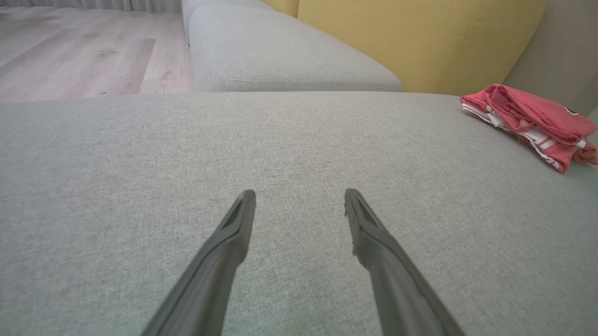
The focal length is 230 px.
**Distance between pixel x=151, y=127 and pixel x=170, y=64 please
Answer in cm.**
From pixel x=151, y=127 to pixel x=170, y=64 it is 150.0 cm.

**Which is at a greater distance from the camera, pixel x=106, y=75 or pixel x=170, y=64?**
In this photo, of pixel x=106, y=75 and pixel x=170, y=64, the more distant one is pixel x=170, y=64.

**What's the distance from my viewpoint to pixel x=57, y=308, in cm?**
The depth of pixel x=57, y=308 is 10.3 cm.

**Depth estimate for pixel x=373, y=74, please. Answer in cm.**
The picture puts pixel x=373, y=74 at a depth of 61.4 cm.

**Find the distance between pixel x=165, y=81 and the camera. Answer in cm.**
The camera's distance to pixel x=165, y=81 comes out to 119.8 cm.

